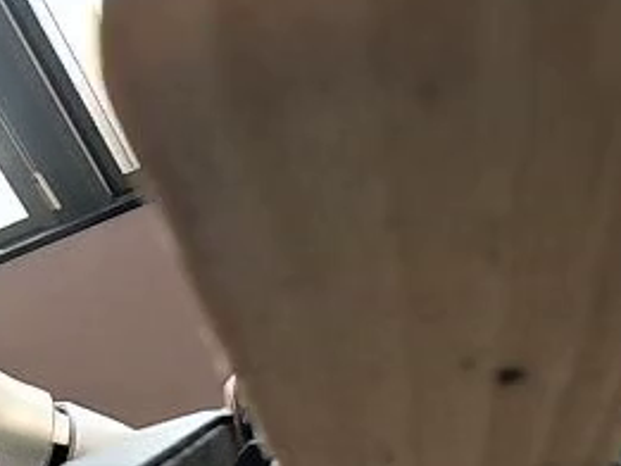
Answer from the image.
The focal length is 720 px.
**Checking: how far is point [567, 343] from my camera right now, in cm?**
5.5

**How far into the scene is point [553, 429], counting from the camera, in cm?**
6.1

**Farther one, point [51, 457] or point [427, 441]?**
point [51, 457]

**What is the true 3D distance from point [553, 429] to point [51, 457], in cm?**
37.6

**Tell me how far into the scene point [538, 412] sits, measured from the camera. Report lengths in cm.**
6.0

